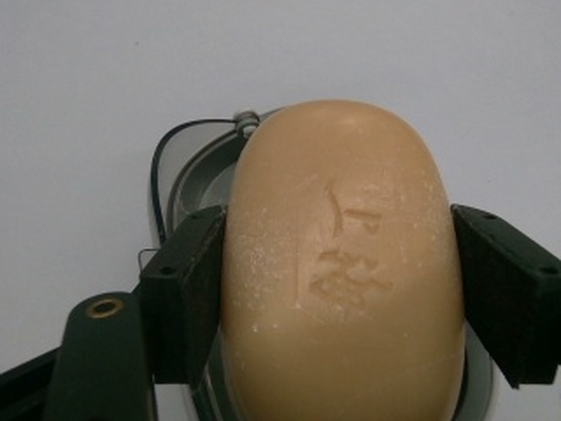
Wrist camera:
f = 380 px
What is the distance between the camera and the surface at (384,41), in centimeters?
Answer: 23.6 centimeters
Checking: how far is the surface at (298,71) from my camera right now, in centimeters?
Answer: 22.5 centimeters
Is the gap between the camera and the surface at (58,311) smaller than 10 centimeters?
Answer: no
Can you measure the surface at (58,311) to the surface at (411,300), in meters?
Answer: 0.149 meters
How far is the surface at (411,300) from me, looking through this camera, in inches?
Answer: 2.9 inches
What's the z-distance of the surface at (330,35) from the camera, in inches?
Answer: 9.4 inches
